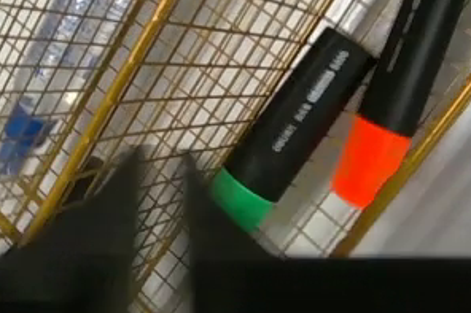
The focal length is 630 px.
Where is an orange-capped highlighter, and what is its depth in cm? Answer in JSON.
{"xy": [412, 54], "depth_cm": 23.0}
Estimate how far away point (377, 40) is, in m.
0.281
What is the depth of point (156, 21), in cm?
16.0
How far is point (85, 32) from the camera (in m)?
0.311
